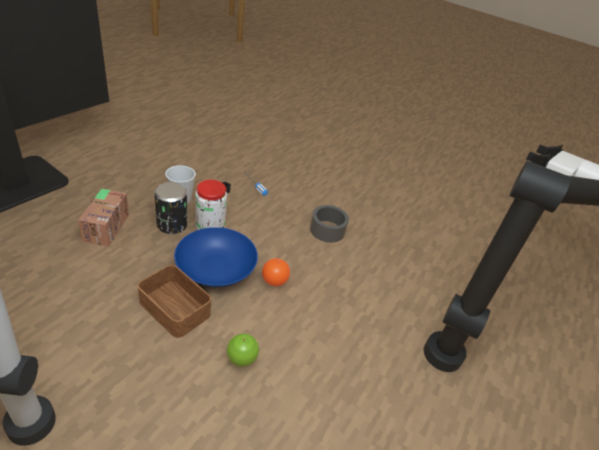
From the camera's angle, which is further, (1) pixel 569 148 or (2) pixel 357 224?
(1) pixel 569 148

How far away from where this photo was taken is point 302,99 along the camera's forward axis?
1.805m

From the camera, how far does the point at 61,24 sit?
1074mm

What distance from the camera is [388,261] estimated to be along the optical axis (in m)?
1.172

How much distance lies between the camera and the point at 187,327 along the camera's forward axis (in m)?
0.912

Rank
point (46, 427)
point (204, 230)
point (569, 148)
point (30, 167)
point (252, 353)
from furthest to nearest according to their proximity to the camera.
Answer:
point (569, 148), point (30, 167), point (204, 230), point (252, 353), point (46, 427)

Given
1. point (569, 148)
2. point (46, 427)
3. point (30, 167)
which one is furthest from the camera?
point (569, 148)

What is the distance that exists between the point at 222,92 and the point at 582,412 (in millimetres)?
1484

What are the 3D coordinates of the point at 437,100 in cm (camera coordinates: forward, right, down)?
(199.1, 59.7, -53.6)

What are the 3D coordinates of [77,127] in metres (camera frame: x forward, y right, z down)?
(1.425, -0.688, -0.300)

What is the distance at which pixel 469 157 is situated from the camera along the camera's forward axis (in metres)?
1.650

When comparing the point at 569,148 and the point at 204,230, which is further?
the point at 569,148

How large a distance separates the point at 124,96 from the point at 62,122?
0.258 meters

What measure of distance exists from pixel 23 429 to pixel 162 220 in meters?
0.518

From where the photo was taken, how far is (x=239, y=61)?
6.562 feet

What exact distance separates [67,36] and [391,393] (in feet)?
3.561

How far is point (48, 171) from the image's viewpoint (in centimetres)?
123.0

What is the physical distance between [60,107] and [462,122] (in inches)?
57.06

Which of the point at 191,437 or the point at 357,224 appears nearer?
the point at 191,437

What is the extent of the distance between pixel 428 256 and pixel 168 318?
2.225ft

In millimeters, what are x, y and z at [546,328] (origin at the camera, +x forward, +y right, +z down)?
(1075, 576, 241)

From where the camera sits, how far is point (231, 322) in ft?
3.144

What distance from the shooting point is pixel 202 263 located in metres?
1.066
